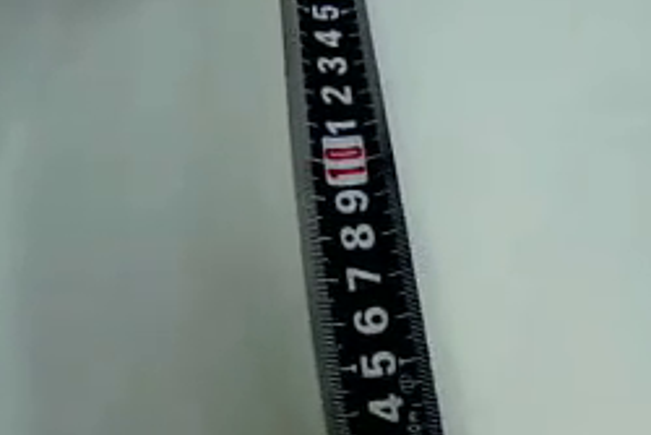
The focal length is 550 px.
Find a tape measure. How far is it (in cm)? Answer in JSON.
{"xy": [360, 272], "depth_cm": 11.8}
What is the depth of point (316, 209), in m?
0.12
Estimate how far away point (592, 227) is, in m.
0.14
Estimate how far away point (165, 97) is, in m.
0.15
